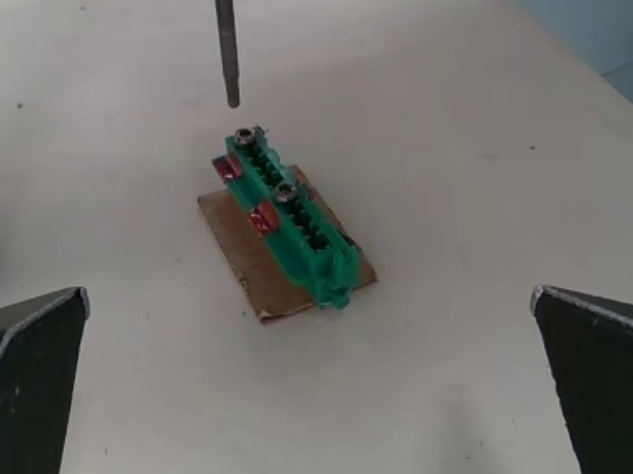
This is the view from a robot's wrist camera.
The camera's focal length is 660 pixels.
Input: Which one is deeper in the image, the small green block at <285, 225> or the point at <576, 108>?
(A) the small green block at <285, 225>
(B) the point at <576, 108>
Output: B
Input: Need the closer of the point at <458, 464> and the point at <412, 116> to the camera.
(A) the point at <458, 464>
(B) the point at <412, 116>
Output: A
Input: What depth would a depth sensor at the camera report for the point at <273, 136>?
(A) 179 mm
(B) 98 mm
(C) 54 mm
Output: A
Input: Estimate how far from the lens the point at <118, 134> is.
(A) 290 mm
(B) 179 mm
Output: B
Input: Range to the point at <374, 86>?
(A) 193 mm
(B) 478 mm
(C) 304 mm
(D) 123 mm
Output: A
